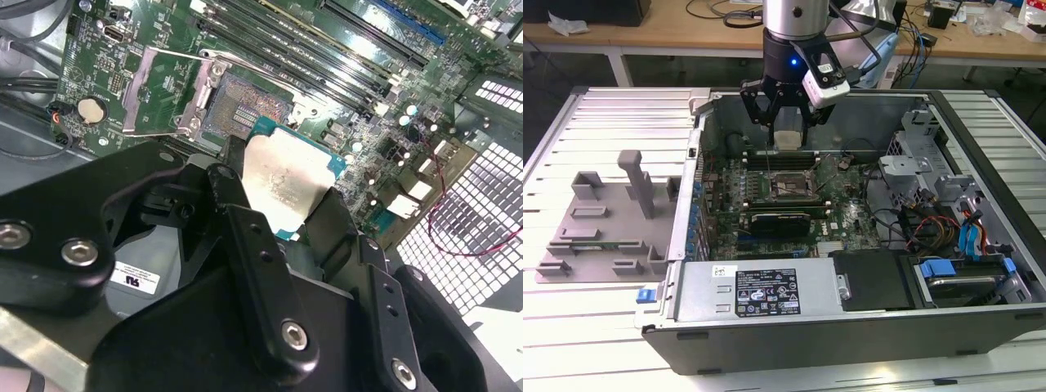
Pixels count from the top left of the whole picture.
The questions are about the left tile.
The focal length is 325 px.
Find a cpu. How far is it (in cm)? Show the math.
Location: (287, 176)
Edges: (244, 154), (318, 202)
Apparent size = √((318 − 244)² + (202 − 154)²) = 88 px
True size ≈ 4.1 cm
Depth = focal length × true size / apparent size = 325 × 4.1 / 88 = 15.1 cm
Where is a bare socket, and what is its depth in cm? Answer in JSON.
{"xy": [246, 109], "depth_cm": 25.9}
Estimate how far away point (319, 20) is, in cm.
22.8
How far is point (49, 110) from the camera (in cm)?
24.6
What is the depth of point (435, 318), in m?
0.10
